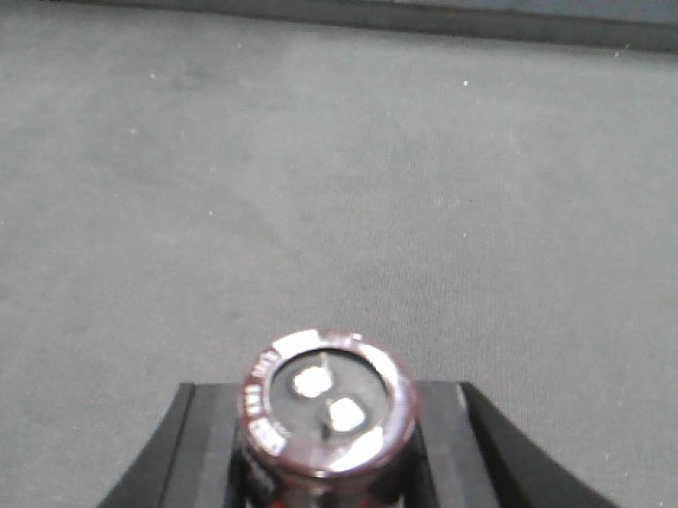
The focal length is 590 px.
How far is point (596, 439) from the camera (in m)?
0.47
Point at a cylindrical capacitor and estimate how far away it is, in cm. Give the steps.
Pixel: (328, 405)
Edge pixels: (244, 450), (405, 450)
Apparent size = 405 − 244 = 161 px
Physical size ≈ 2.5 cm
Distance from the camera = focal length × physical size ÷ apparent size = 590 × 2.5 ÷ 161 = 9.2 cm
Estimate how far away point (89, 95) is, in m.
0.75
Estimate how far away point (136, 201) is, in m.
0.63
